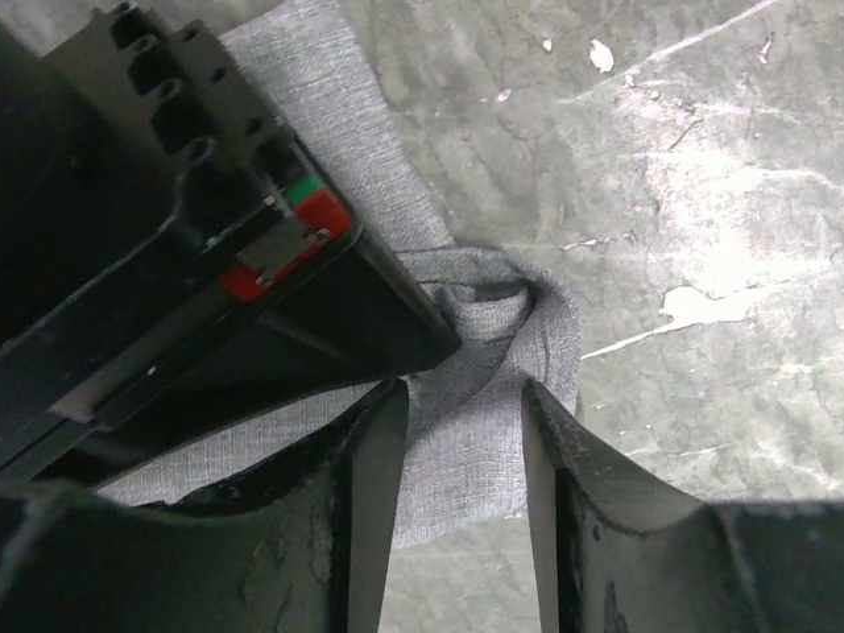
To line up with the cloth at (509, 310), the gripper must shift right.
With the gripper as reference, the small white scrap at (602, 58) sits to the right.
Measured from the camera, the small white scrap at (602, 58) is 15.6 centimetres away.
